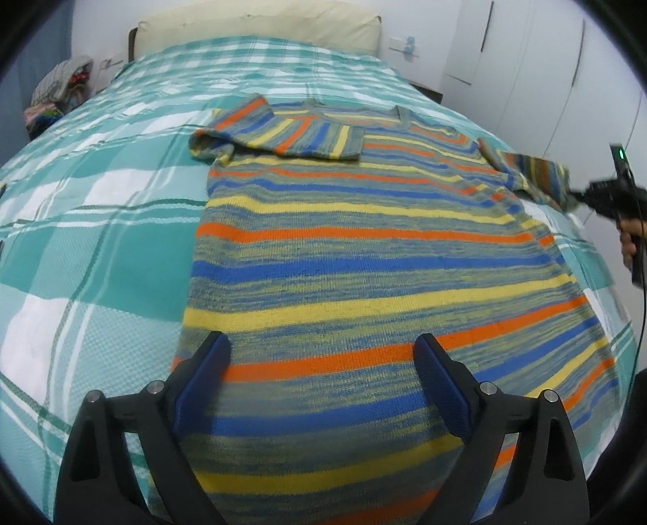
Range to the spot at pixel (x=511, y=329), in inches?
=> approximately 5.1 inches
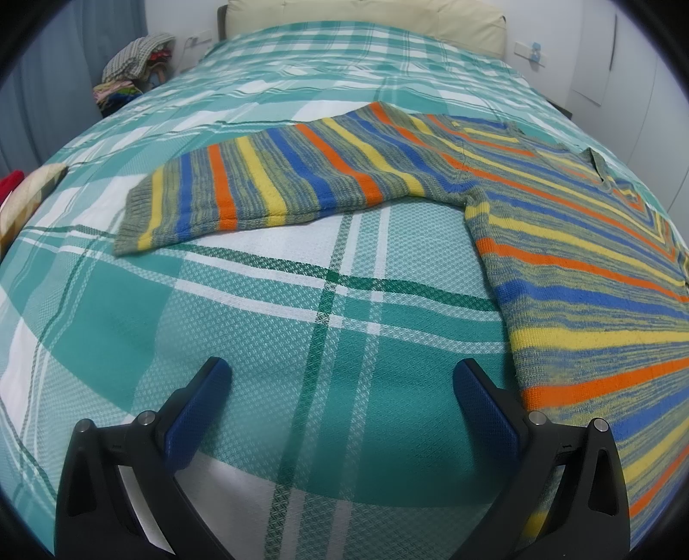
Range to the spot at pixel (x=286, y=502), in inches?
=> approximately 2.6 inches
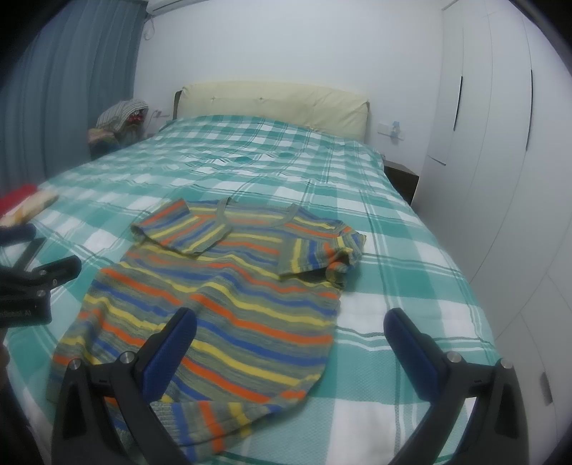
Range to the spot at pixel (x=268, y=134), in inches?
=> approximately 54.0 inches
